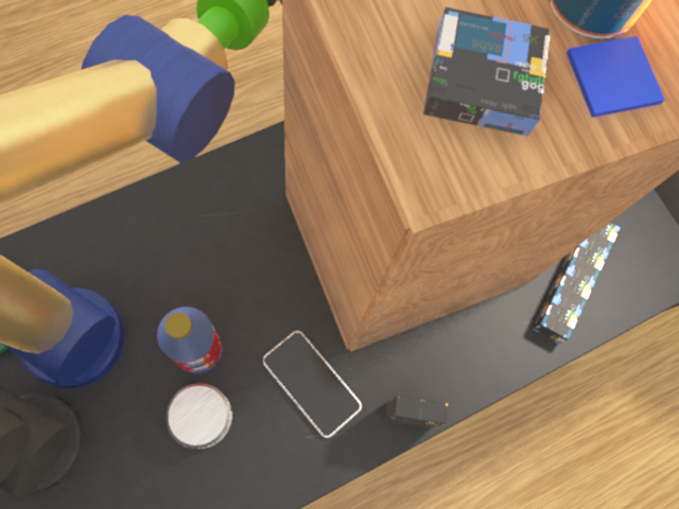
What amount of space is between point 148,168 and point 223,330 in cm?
86.2

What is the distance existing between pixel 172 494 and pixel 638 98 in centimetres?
73.7

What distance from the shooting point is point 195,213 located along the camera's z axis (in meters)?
1.01

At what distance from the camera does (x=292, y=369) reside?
946mm

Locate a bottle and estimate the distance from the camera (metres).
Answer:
[190, 339], 0.804 metres

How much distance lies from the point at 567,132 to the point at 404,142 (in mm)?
125

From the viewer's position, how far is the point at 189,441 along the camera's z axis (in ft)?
2.89

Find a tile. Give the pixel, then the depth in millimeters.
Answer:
[614,76], 515 millimeters

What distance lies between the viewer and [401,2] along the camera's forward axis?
53.0 centimetres

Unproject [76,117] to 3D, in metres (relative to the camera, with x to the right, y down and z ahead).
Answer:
(-0.219, -0.114, 0.557)

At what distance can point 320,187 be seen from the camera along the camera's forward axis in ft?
2.39

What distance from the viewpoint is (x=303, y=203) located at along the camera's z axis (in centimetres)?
88.6

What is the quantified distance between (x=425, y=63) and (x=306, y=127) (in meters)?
0.21

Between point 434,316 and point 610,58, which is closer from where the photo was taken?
point 610,58

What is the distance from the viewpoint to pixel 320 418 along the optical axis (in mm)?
929

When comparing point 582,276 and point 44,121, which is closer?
point 44,121

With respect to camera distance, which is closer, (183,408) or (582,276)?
(183,408)

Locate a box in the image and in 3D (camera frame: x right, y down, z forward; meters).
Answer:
(487, 72), at (0.107, -0.132, 0.484)

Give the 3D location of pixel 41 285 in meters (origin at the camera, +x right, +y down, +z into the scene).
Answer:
(-0.326, 0.034, 0.734)

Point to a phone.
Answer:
(312, 384)

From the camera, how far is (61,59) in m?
1.77
